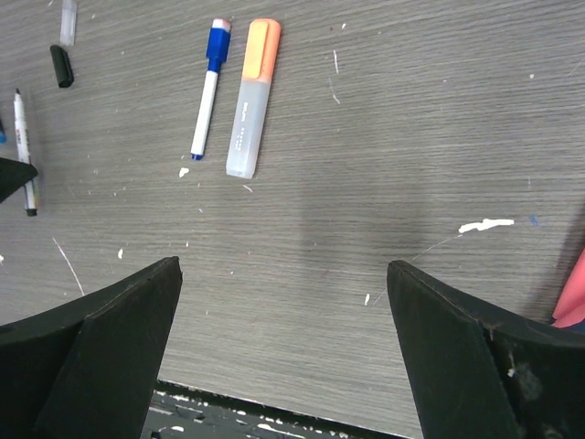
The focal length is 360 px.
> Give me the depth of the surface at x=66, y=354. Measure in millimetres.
74 mm
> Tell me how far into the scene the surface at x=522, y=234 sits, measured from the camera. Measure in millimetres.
217 mm
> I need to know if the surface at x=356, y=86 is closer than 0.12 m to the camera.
no
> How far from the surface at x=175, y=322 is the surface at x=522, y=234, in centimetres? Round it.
28 cm
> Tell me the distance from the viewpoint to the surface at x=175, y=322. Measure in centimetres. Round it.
32 cm
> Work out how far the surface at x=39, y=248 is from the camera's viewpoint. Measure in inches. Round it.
15 in
